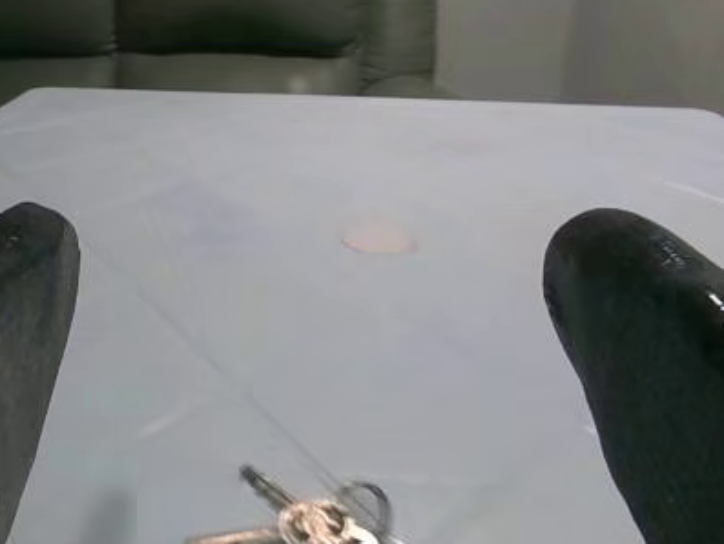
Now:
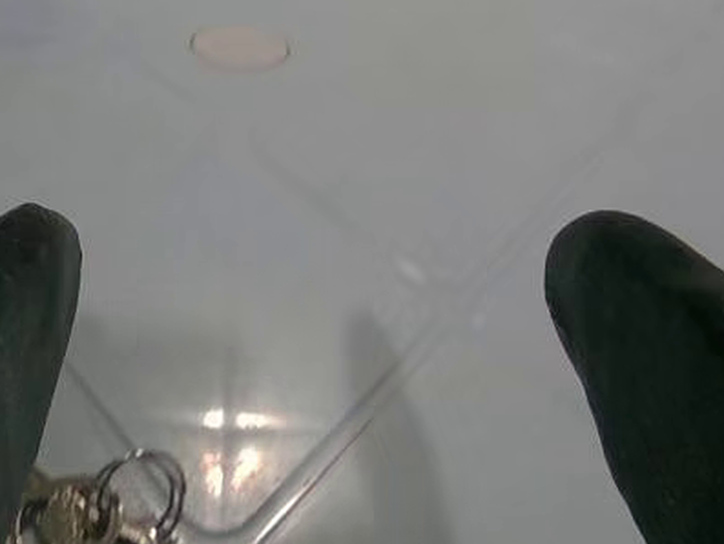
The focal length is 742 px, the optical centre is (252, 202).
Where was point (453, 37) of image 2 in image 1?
[541, 229]
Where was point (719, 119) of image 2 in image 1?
out of view
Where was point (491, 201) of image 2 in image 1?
hidden
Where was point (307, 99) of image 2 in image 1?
[432, 276]
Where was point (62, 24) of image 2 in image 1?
[242, 224]
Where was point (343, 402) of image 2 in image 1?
[487, 472]
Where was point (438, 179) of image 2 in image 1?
[540, 331]
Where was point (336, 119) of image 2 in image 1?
[457, 290]
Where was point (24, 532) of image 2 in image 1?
[289, 534]
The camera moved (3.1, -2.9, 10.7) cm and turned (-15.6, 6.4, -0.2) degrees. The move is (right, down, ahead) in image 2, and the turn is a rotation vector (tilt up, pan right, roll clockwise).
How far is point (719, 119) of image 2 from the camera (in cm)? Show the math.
Match in image 1: out of view, so can't triangulate
Estimated depth ≈ 32.8 cm
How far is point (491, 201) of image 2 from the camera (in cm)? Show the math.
Match in image 1: hidden, so can't triangulate
Estimated depth ≈ 26.4 cm
